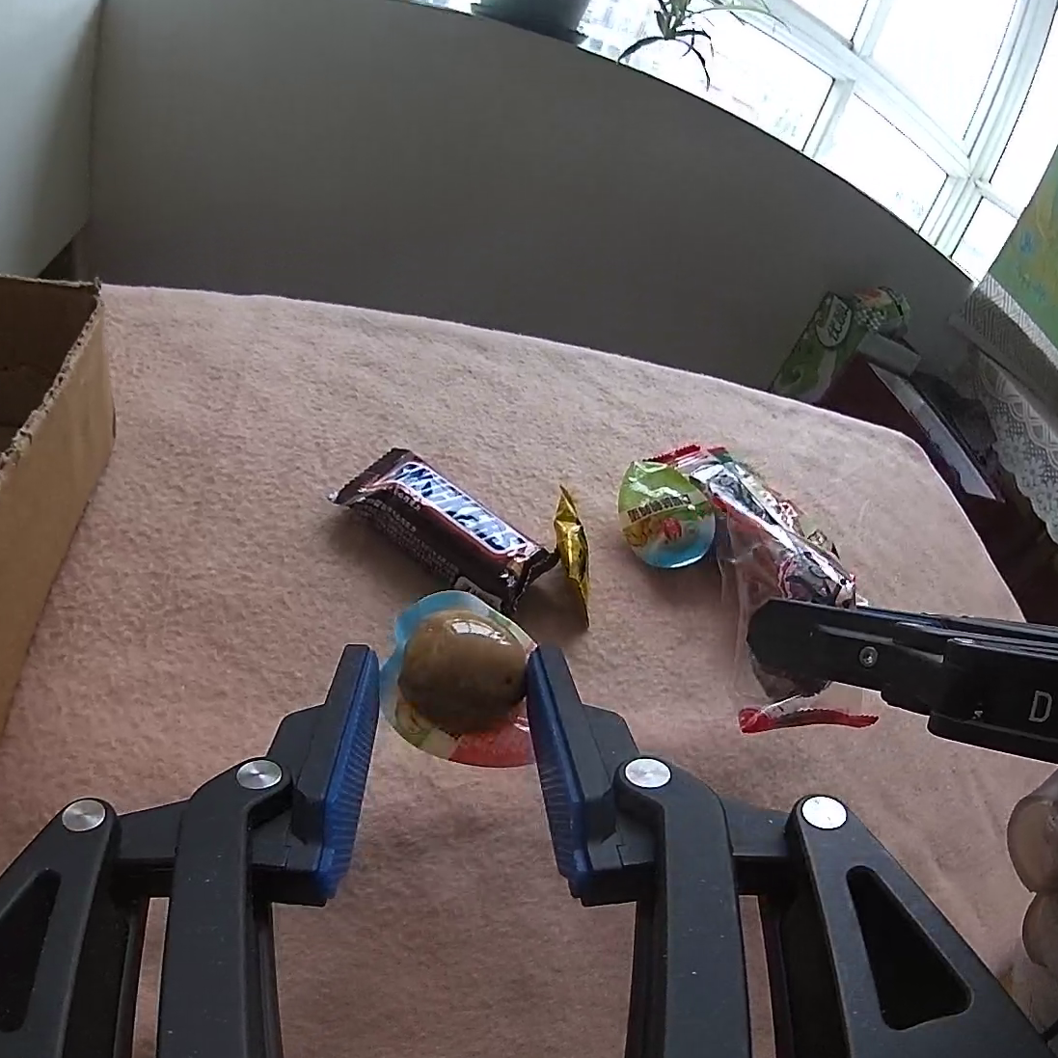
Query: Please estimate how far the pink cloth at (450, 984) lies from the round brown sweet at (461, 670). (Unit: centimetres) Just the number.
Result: 8.5
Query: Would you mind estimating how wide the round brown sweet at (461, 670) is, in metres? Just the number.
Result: 0.025
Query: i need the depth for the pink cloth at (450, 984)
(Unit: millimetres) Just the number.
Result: 111
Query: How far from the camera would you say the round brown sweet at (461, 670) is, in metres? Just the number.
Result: 0.111
